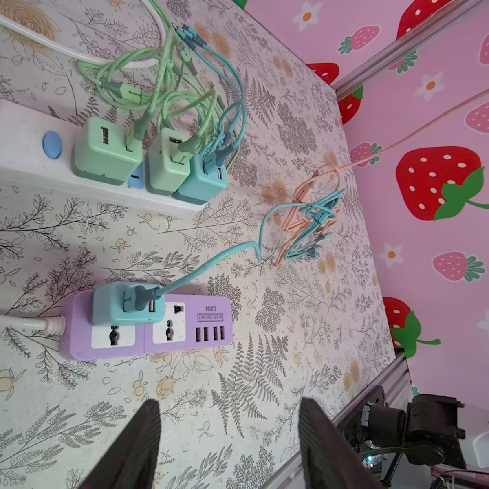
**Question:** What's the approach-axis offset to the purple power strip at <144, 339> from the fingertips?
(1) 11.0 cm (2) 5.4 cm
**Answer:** 1

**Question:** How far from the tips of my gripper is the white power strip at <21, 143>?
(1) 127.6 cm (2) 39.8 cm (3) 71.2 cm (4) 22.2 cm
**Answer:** 4

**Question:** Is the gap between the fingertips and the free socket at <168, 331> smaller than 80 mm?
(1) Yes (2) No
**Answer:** 2

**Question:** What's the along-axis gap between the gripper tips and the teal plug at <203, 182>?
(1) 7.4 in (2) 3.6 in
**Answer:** 1

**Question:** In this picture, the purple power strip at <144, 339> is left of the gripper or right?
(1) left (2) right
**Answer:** 1

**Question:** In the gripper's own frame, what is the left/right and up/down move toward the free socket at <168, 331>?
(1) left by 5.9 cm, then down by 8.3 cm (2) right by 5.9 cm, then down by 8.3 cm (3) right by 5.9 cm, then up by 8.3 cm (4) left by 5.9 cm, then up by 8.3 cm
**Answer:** 1

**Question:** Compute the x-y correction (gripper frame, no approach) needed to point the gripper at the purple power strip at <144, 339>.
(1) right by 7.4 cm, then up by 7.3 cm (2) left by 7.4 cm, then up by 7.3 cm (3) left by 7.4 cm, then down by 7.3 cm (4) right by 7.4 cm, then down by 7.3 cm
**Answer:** 3

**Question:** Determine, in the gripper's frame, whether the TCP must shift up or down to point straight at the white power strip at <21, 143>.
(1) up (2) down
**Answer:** 1

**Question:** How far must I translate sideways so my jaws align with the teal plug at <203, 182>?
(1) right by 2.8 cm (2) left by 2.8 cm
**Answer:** 2

